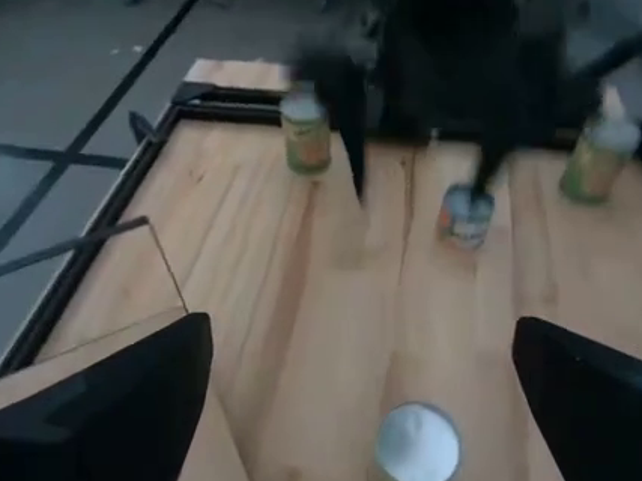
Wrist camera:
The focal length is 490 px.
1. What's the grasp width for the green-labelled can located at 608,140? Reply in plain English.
I'd estimate 0.061 meters.
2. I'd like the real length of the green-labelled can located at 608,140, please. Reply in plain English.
My estimate is 0.115 meters.
